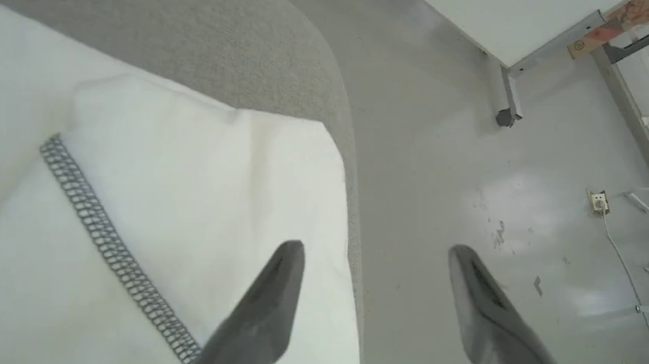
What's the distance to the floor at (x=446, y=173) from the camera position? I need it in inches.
About 37.8 inches
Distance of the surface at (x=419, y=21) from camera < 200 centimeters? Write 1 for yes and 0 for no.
1
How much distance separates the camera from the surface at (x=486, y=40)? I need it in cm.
About 112.2 centimeters
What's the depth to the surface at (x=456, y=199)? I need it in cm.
About 94.5 centimeters
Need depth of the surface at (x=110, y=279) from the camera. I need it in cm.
About 12.0 centimeters
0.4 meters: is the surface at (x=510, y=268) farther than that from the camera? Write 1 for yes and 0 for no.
1
